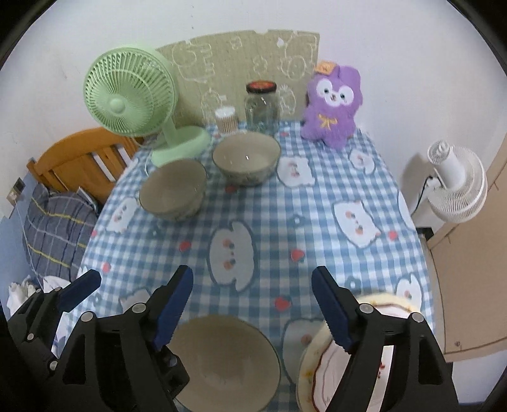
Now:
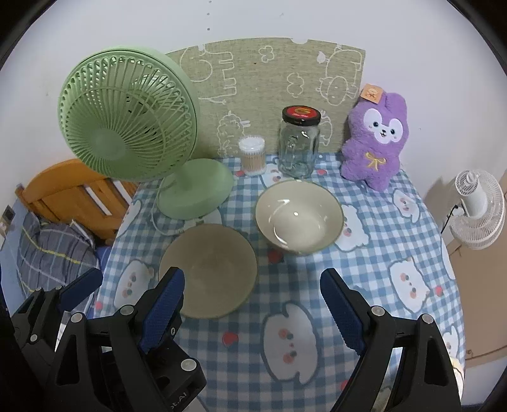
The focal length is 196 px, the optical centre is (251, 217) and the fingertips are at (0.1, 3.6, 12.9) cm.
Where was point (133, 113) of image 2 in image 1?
[135, 85]
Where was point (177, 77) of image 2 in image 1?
[161, 63]
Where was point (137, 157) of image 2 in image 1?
[136, 113]
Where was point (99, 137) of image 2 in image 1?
[113, 100]
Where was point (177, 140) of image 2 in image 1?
[162, 102]
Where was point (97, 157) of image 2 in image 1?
[110, 114]
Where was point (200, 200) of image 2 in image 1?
[182, 154]
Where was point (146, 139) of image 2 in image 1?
[142, 101]
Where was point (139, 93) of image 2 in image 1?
[139, 73]
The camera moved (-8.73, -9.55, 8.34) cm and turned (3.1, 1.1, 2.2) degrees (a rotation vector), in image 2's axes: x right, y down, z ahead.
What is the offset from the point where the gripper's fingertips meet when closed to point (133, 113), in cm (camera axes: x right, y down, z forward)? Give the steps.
Match in image 1: (135, 85)
Lens distortion: too large to triangulate
Depth by eye ≈ 14.9 cm
Right of the camera ≈ -11.9 cm
Down from the camera ≈ -10.5 cm
Offset = (right, down, depth) - fingertips = (-11.9, -10.5, 14.9) - (0.1, 3.6, 12.9) = (-12.0, -14.1, 2.0) cm
Between the fingers? no
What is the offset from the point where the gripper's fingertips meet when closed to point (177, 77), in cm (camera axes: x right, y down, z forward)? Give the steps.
Match in image 1: (161, 63)
Lens distortion: too large to triangulate
Depth by eye ≈ 14.6 cm
Right of the camera ≈ -7.4 cm
Down from the camera ≈ -13.9 cm
Offset = (right, down, depth) - fingertips = (-7.4, -13.9, 14.6) - (0.1, 3.6, 12.9) = (-7.5, -17.5, 1.7) cm
Between the fingers? no
